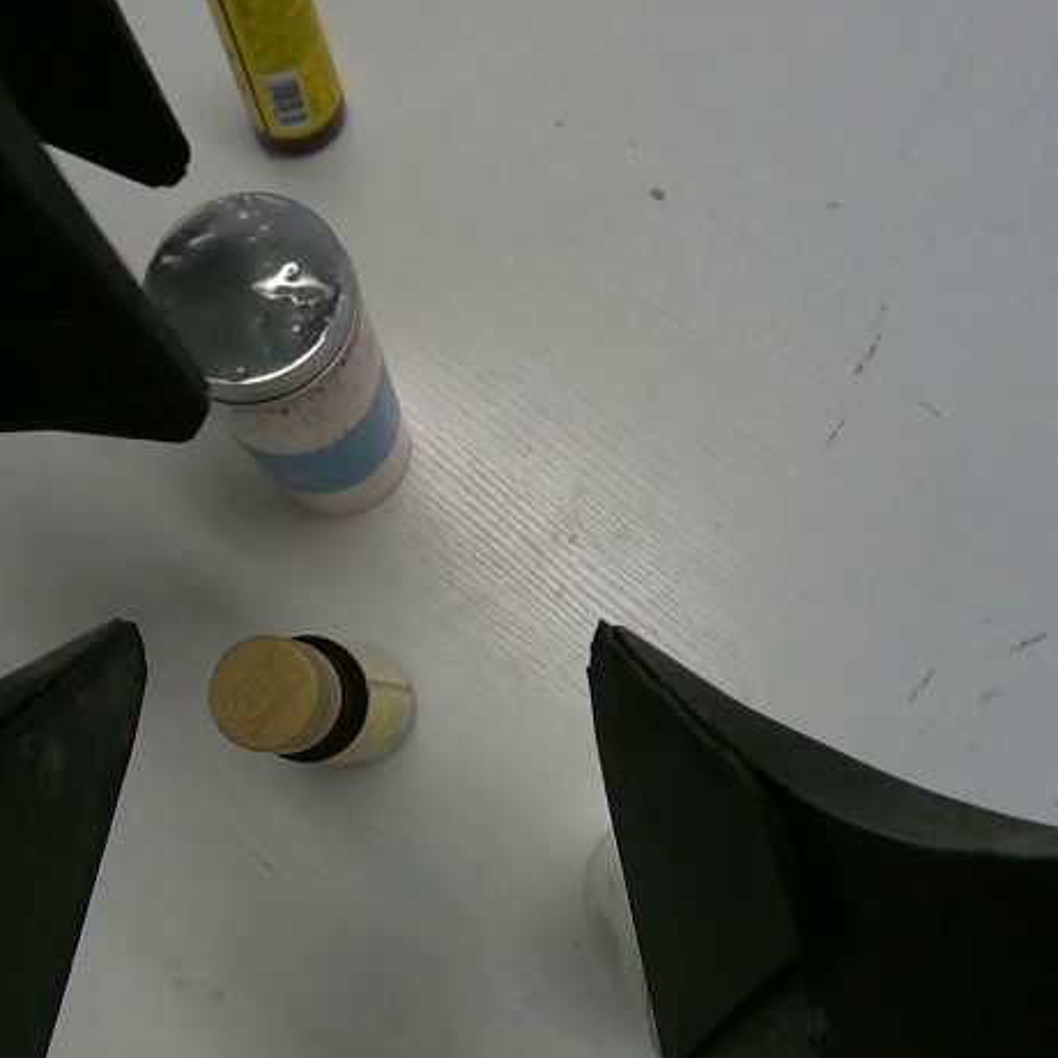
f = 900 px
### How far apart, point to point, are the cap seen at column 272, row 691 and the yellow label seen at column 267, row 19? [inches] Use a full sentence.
The vector from the cap seen at column 272, row 691 to the yellow label seen at column 267, row 19 has a length of 10.4 in.

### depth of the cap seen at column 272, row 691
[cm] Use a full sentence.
The camera sees the cap seen at column 272, row 691 at a depth of 21.8 cm.

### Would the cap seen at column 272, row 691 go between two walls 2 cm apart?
No

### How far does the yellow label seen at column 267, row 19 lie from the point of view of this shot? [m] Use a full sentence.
The camera sees the yellow label seen at column 267, row 19 at a depth of 0.337 m.

